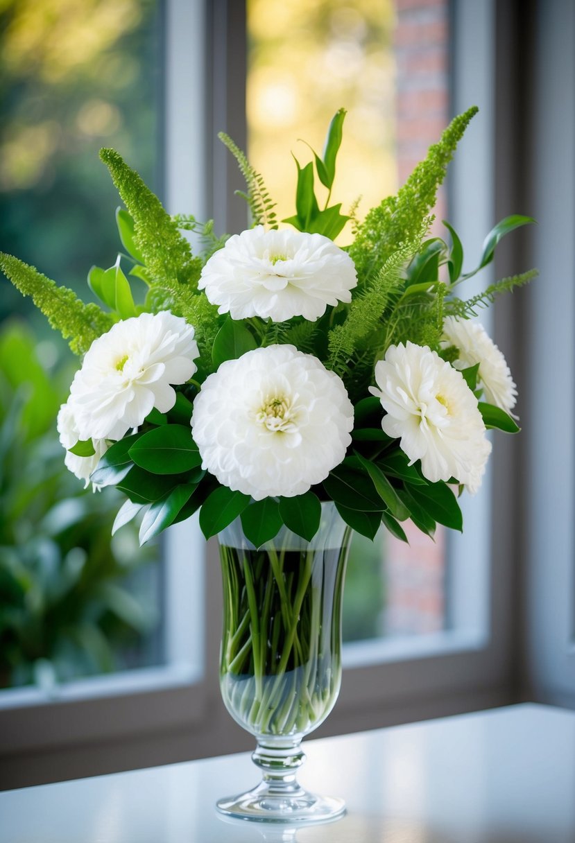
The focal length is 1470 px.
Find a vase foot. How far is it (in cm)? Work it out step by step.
Pixel: (282, 807)
Edges: (217, 803), (345, 808)
Apparent span = sqrt((345 - 217)**2 + (808 - 803)**2) = 128 px
True span ~ 10.2 cm
Distance from the camera = focal length * true span / apparent span = 1470 * 10.2 / 128 = 117.1 cm
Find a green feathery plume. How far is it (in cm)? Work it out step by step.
Pixel: (406, 204)
Edges: (357, 275), (476, 108)
Apparent span = sqrt((476 - 357)**2 + (275 - 108)**2) = 205 px
True span ~ 16.0 cm
Distance from the camera = focal length * true span / apparent span = 1470 * 16.0 / 205 = 114.7 cm
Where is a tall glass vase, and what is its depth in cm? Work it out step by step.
Pixel: (284, 656)
Edges: (276, 821), (286, 527)
Apparent span = sqrt((286 - 276)**2 + (821 - 527)**2) = 294 px
True span ~ 22.8 cm
Distance from the camera = focal length * true span / apparent span = 1470 * 22.8 / 294 = 114.0 cm
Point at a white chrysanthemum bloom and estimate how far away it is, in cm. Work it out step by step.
Pixel: (272, 422)
Edges: (195, 439), (352, 405)
Apparent span = sqrt((352 - 195)**2 + (439 - 405)**2) = 161 px
True span ~ 11.3 cm
Distance from the camera = focal length * true span / apparent span = 1470 * 11.3 / 161 = 103.2 cm
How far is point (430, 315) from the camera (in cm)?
113.9
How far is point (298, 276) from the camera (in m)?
1.062
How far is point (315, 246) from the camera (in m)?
1.084
